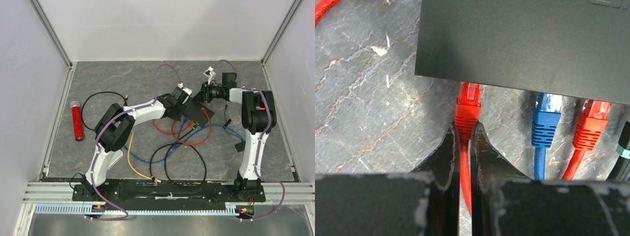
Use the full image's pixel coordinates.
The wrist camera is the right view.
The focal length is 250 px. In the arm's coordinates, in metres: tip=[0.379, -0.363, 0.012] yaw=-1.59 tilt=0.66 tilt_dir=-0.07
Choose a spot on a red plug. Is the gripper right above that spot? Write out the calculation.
Red plug: at (469, 105)
Where the gripper would land: (467, 126)
Error right in the picture: about 0.001 m
Error up in the picture: about 0.017 m
Picture right, in the arm's axes = (cos(yaw), sin(yaw)) = (cos(-1.59), sin(-1.59)) = (-0.019, -1.000)
Picture up, in the arm's axes = (-sin(yaw), cos(yaw)) = (1.000, -0.019)
Move = error right * picture right + error up * picture up = 0.001 * (-0.019, -1.000) + 0.017 * (1.000, -0.019) = (0.017, -0.001) m
Goal = tip + move = (0.379, -0.363) + (0.017, -0.001) = (0.396, -0.364) m
Distance to move = sqrt(0.017^2 + (-0.001)^2) = 0.017 m
Lined up (within 0.02 m)? 0.017 < 0.02, so yes
